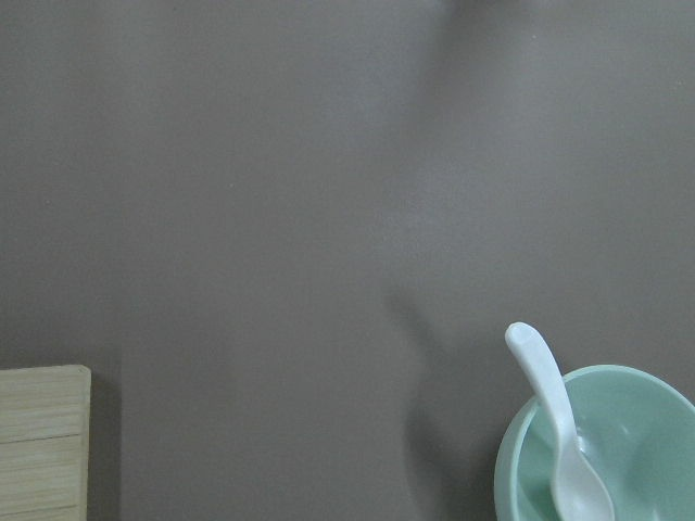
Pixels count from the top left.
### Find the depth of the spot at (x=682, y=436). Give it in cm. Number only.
27.7

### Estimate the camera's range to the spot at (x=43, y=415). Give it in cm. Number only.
23.7

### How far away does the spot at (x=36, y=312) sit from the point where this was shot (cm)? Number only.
26.5

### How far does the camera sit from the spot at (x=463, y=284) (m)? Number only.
0.330

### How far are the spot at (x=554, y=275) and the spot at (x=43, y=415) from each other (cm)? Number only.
31.3

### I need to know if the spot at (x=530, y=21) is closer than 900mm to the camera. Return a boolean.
true

